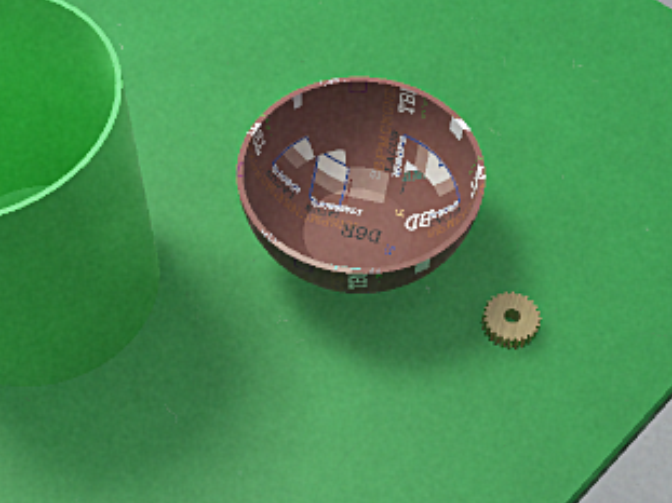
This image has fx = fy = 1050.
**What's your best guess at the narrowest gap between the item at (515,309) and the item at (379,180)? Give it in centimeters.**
3.2

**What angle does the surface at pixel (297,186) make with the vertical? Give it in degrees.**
44

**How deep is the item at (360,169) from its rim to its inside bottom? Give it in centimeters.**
5.3

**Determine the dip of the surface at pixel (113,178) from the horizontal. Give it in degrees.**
89

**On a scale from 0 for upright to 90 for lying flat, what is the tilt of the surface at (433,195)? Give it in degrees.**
41

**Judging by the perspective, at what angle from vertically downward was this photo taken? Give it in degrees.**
34

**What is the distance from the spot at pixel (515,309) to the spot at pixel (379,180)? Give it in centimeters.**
10.5

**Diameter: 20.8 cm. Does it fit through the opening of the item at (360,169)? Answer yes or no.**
no

